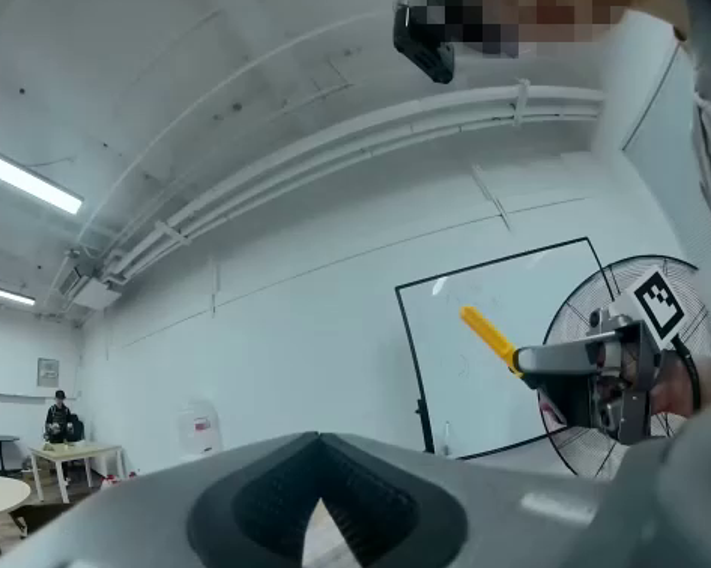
(1) Is the surface at (254, 260) more in the foreground than the surface at (272, 169)?
Solution: No.
(2) Could you work out the distance between the surface at (133, 265) and the surface at (496, 389)? A rough figure will do. Don't use digits.
Solution: Three hundred twenty-one centimetres.
(3) The surface at (496, 389) is how far from the camera? A rough figure will do. Don't use digits.
Solution: Ninety centimetres.
(4) Say the depth of the surface at (314, 301). A rough figure will do. Don't use digits.
Solution: One hundred fifty-nine centimetres.
(5) So which is further, the surface at (133, 265) or the surface at (402, 442)?
Solution: The surface at (133, 265).
(6) The surface at (114, 316): less than 100 centimetres from camera?
Solution: No.
(7) Length of the straight line joining the surface at (254, 260) and the surface at (272, 169)? A rough figure will do. Don't use digits.
Solution: Seventy-eight centimetres.
